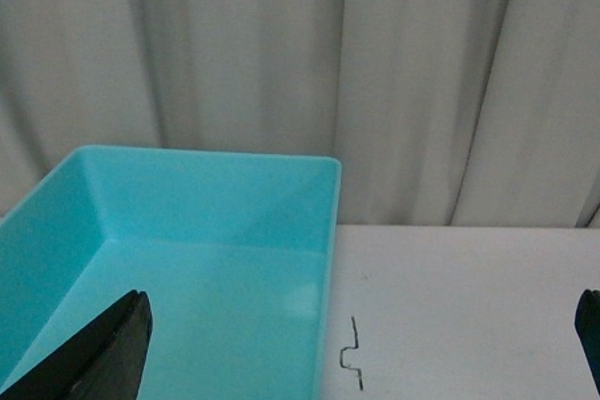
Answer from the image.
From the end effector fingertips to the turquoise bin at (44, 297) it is 40.0 centimeters.
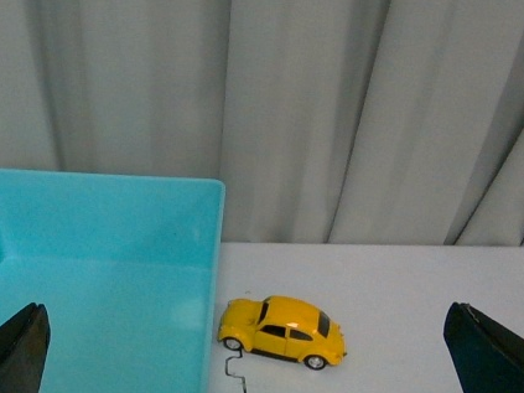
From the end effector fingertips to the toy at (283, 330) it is 31.5 centimeters.
